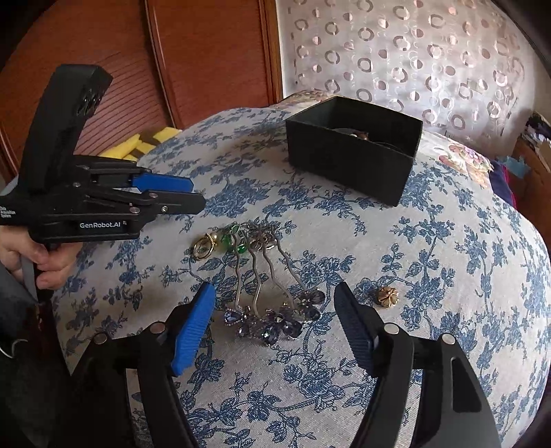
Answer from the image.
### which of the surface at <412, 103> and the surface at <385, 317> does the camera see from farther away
The surface at <412, 103>.

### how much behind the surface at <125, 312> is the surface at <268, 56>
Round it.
Approximately 0.83 metres.

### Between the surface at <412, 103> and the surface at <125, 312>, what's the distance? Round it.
Approximately 2.18 metres.

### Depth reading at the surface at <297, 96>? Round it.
Approximately 1.15 metres.

